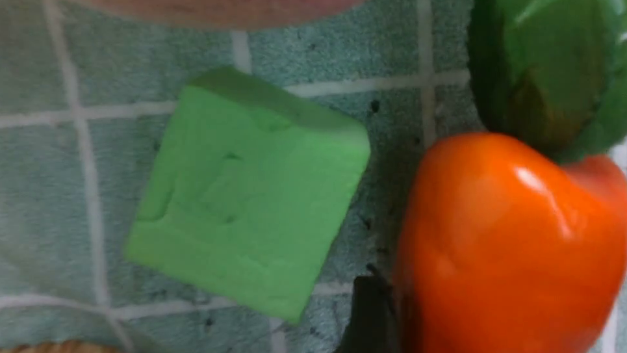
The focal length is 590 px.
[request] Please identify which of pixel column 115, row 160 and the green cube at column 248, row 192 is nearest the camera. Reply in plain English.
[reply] Of pixel column 115, row 160 and the green cube at column 248, row 192, nearest the camera position is the green cube at column 248, row 192.
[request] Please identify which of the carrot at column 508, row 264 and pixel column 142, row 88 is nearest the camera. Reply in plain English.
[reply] Of the carrot at column 508, row 264 and pixel column 142, row 88, nearest the camera position is the carrot at column 508, row 264.
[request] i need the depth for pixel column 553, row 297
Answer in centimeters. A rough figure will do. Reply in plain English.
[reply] The depth of pixel column 553, row 297 is 10 centimeters.
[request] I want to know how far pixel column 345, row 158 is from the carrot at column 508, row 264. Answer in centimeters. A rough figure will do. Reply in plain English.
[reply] Straight-line distance, pixel column 345, row 158 to the carrot at column 508, row 264: 3 centimeters.
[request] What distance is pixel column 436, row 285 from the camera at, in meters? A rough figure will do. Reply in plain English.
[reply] From where the picture was taken, pixel column 436, row 285 is about 0.10 meters away.
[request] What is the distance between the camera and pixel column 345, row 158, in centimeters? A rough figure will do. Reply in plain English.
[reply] Pixel column 345, row 158 lies at roughly 10 centimeters from the camera.
